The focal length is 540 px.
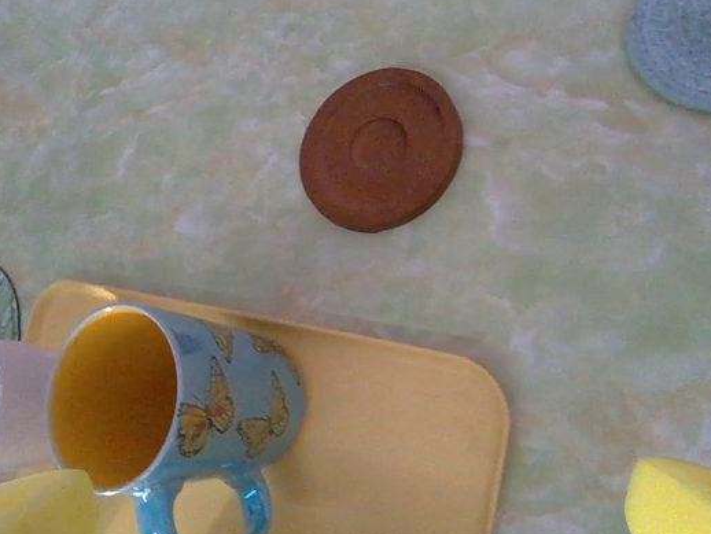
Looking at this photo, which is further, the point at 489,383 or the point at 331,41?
the point at 331,41

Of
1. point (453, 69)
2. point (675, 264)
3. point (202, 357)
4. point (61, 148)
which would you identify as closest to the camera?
point (202, 357)

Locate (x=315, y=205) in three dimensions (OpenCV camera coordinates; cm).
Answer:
(-2.7, -4.1, 35.4)

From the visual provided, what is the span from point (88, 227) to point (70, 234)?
21 millimetres

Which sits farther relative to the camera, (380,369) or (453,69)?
(453,69)

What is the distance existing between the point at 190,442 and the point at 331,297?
0.449ft

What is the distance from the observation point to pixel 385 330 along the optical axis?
0.321m

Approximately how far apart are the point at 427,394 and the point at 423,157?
0.143 metres

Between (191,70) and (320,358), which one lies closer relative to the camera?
(320,358)

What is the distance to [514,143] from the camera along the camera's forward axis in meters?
0.318

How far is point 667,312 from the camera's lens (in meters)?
0.264

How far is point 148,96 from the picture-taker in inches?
18.11

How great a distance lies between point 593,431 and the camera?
0.263 metres

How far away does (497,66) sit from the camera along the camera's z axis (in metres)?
0.335

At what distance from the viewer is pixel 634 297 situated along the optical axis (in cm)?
27.2

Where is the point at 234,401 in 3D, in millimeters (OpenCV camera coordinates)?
(-58, 65, 255)

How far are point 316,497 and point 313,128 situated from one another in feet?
0.778

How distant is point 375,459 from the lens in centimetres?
29.9

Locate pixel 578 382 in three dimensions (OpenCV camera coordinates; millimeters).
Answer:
(114, 59, 272)

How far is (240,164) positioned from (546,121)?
21.5 cm

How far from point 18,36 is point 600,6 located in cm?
57.2

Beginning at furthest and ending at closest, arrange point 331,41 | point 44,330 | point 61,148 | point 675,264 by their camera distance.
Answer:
point 61,148
point 44,330
point 331,41
point 675,264

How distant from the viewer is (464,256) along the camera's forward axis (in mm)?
313
